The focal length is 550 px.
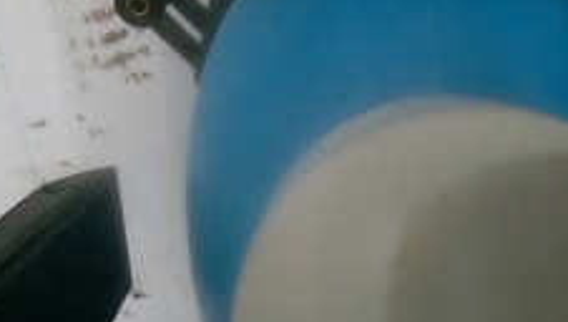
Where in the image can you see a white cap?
(473, 305)

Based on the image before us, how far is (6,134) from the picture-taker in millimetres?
291

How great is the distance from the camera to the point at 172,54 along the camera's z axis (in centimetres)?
27.2

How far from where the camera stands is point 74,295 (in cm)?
9.5

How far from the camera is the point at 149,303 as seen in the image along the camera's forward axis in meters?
0.303

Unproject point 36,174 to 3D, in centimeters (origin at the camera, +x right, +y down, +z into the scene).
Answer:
(-12.9, 0.7, 29.4)

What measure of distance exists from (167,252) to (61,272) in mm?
207

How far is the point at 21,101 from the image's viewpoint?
11.25 inches

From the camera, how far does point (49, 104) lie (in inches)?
11.20

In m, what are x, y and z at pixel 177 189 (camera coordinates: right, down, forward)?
(-0.055, 0.015, 0.287)

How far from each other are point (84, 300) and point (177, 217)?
0.192 meters

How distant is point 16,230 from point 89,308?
20 mm

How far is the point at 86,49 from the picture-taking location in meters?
0.276

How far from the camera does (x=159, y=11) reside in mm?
100
